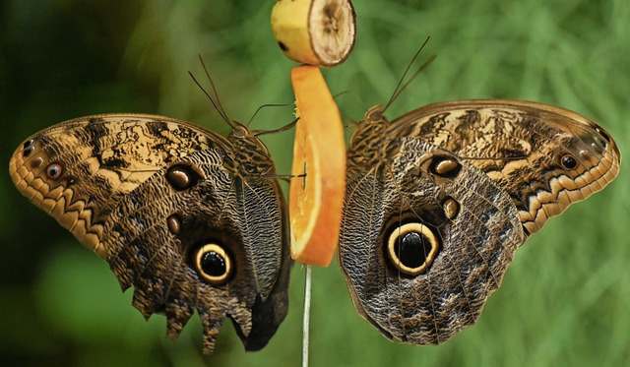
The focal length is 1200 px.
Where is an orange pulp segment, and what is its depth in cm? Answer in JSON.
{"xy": [316, 169], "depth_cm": 33.9}
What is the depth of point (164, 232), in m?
0.42
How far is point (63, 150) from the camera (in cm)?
41.8
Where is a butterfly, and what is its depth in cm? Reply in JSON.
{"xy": [170, 214], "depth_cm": 42.1}
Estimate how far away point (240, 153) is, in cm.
41.3
